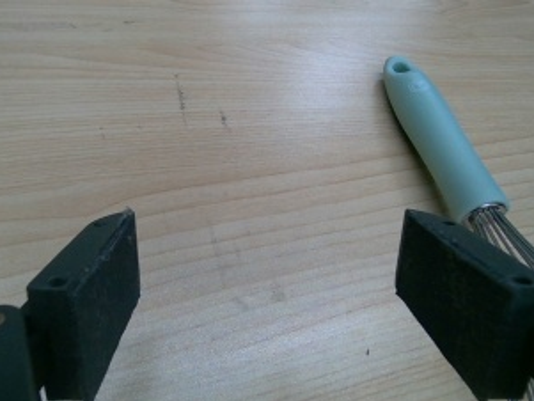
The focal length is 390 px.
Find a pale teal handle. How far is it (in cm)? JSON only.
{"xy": [471, 190], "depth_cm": 17.2}
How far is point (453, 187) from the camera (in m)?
0.179
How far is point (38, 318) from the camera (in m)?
0.067
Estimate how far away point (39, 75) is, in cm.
21.1
